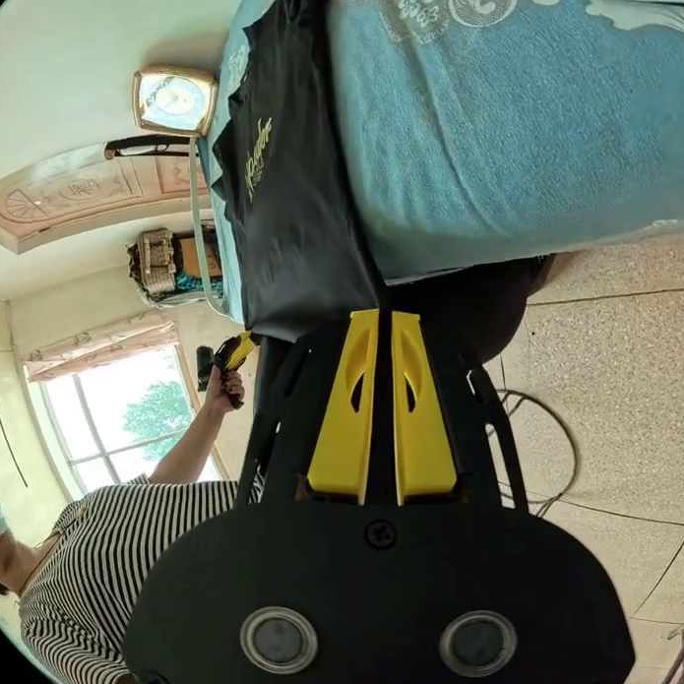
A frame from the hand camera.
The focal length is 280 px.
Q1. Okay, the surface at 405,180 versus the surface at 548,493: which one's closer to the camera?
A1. the surface at 405,180

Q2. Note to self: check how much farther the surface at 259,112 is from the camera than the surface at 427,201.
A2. 252 mm

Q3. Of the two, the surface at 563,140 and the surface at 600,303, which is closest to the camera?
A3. the surface at 563,140

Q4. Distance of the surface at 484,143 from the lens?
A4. 110 mm

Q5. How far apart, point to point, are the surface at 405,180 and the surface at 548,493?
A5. 1024 mm

